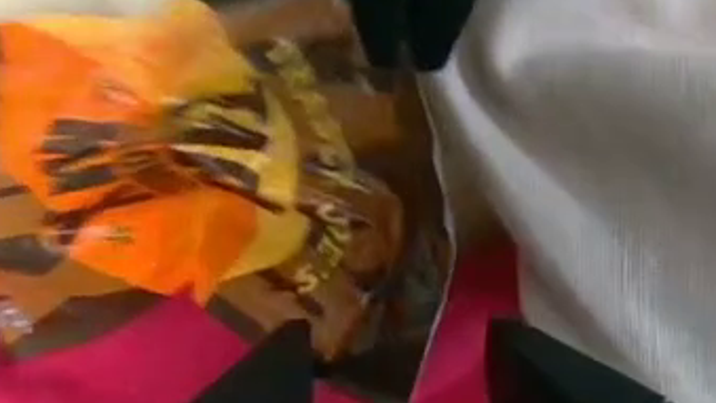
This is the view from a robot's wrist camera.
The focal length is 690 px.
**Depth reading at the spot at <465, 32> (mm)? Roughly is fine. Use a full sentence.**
Measured from the camera, the spot at <465, 32> is 124 millimeters away.

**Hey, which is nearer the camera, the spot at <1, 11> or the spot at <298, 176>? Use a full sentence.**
Checking the spot at <1, 11> against the spot at <298, 176>, the one with less depth is the spot at <298, 176>.

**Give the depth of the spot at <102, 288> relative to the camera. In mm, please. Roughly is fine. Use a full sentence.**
The camera's distance to the spot at <102, 288> comes out to 148 millimeters.

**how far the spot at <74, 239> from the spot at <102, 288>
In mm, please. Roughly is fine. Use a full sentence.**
A string stretched from the spot at <74, 239> to the spot at <102, 288> would measure 12 millimeters.

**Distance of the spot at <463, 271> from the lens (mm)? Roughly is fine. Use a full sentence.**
The spot at <463, 271> appears at a camera distance of 137 millimeters.

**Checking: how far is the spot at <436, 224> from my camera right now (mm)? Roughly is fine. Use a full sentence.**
From where the picture was taken, the spot at <436, 224> is about 117 millimeters away.

